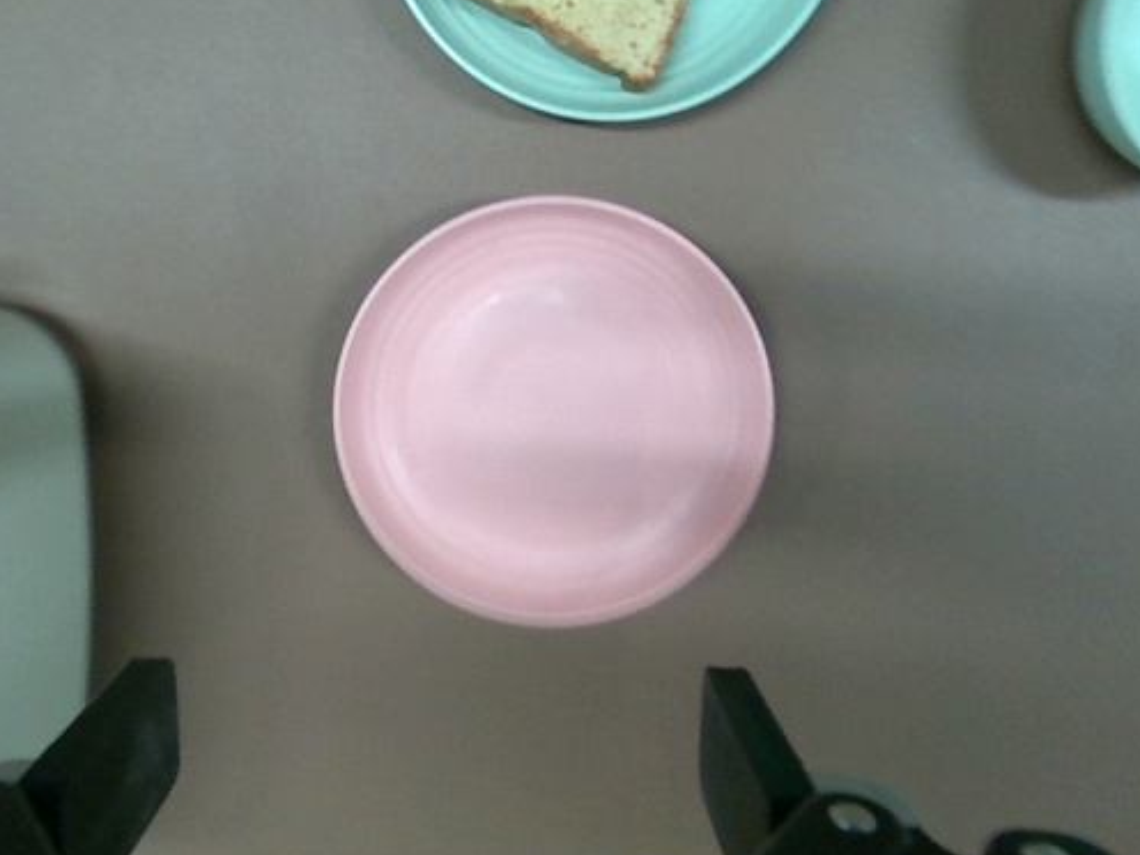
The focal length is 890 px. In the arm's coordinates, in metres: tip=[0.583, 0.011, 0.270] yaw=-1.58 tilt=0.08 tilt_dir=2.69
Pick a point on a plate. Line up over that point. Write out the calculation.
Plate: pixel (552, 412)
Spot straight below the gripper: (494, 418)
Error right in the picture ≈ 0.027 m
Error up in the picture ≈ 0.002 m
Picture right, in the arm's axes = (cos(yaw), sin(yaw)) = (cos(-1.58), sin(-1.58)) = (-0.009, -1.000)
Picture up, in the arm's axes = (-sin(yaw), cos(yaw)) = (1.000, -0.009)
Move = error right × picture right + error up × picture up = 0.027 × (-0.009, -1.000) + 0.002 × (1.000, -0.009) = (0.002, -0.027) m
Target = tip + move = (0.583, 0.011) + (0.002, -0.027) = (0.585, -0.016) m
Distance to move = √(0.002² + (-0.027)²) = 0.027 m
Lined up to begin with (within 0.02 m)? 0.027 ≥ 0.02, so no
